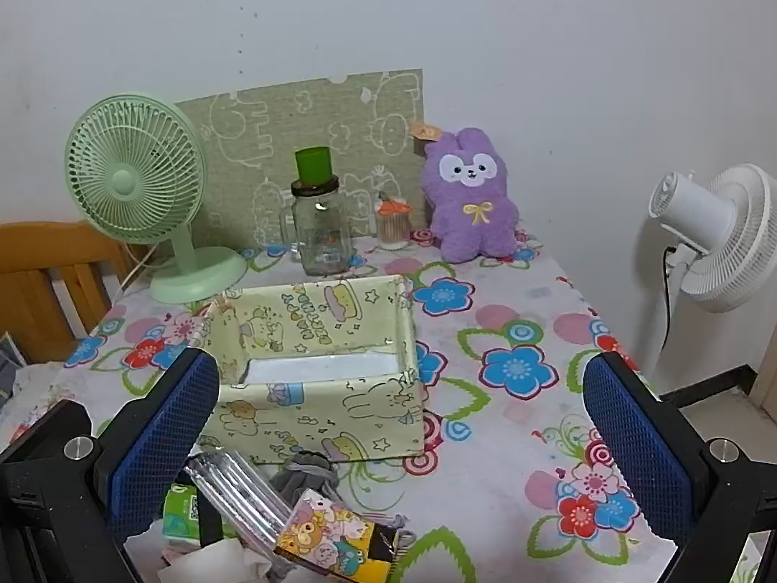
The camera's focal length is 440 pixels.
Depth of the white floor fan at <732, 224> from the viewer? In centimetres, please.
61.7 centimetres
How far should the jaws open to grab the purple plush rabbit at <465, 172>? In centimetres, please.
11.7 centimetres
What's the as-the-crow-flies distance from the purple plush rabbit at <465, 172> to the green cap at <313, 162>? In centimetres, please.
22.7 centimetres
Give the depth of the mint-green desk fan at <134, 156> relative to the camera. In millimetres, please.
484 millimetres
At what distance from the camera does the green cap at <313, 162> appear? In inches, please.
24.0 inches
